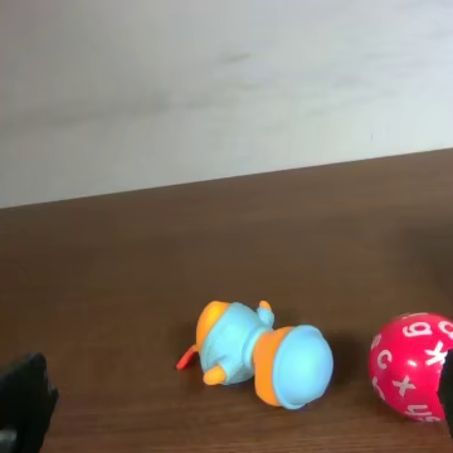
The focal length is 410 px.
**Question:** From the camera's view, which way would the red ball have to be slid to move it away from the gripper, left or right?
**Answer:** right

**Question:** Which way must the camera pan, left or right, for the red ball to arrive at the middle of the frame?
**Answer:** right

